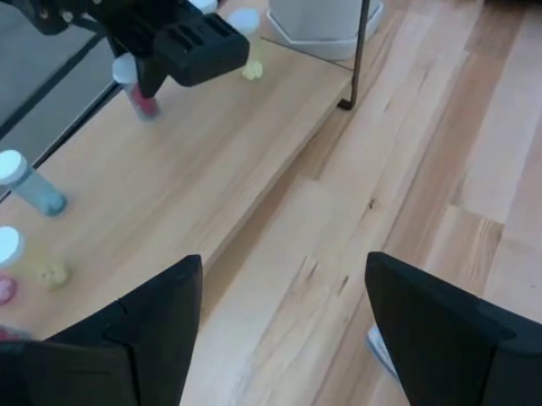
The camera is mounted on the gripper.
[request] Less than 20 cm from the camera: is that where the surface at <227, 280> is?
1) No 2) Yes
[reply] 1) No
[request] distance from the surface at <291, 309> to the surface at <136, 311>?
1) 12 cm 2) 24 cm 3) 96 cm 4) 47 cm
[reply] 2) 24 cm
[request] How far away does the surface at <291, 309> sit from the point where this was shot?
1) 29 cm 2) 17 cm
[reply] 1) 29 cm
